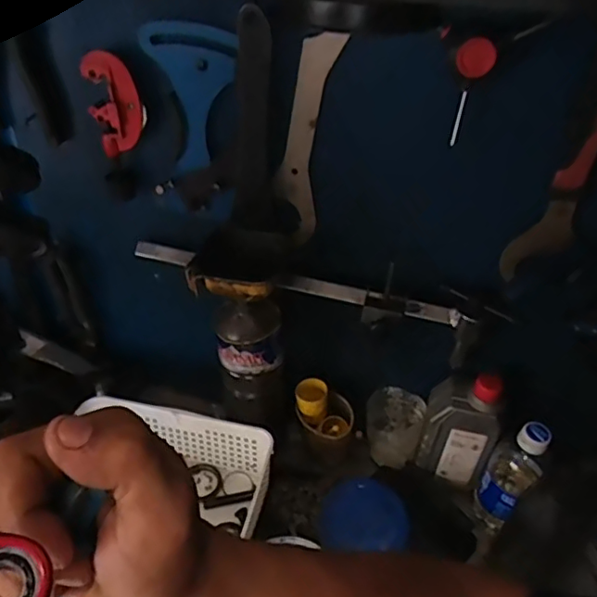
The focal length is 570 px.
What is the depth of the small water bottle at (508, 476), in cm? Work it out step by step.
Edges: (547, 427), (476, 516)
True span across the line of sight ≈ 12.9 cm
Apparent span = √((547 - 476)² + (516 - 427)²) = 114 px
Depth = focal length · true span / apparent span = 570 · 12.9 / 114 = 64.5 cm
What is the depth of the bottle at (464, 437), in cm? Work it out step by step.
Edges: (481, 373), (454, 485)
True span across the line of sight ≈ 13.5 cm
Apparent span = √((481 - 454)² + (485 - 373)²) = 115 px
Depth = focal length · true span / apparent span = 570 · 13.5 / 115 = 66.9 cm
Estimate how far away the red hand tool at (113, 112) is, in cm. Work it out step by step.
Edges: (92, 50), (132, 149)
True span across the line of sight ≈ 10.5 cm
Apparent span = √((132 - 92)² + (149 - 50)²) = 107 px
Depth = focal length · true span / apparent span = 570 · 10.5 / 107 = 55.9 cm
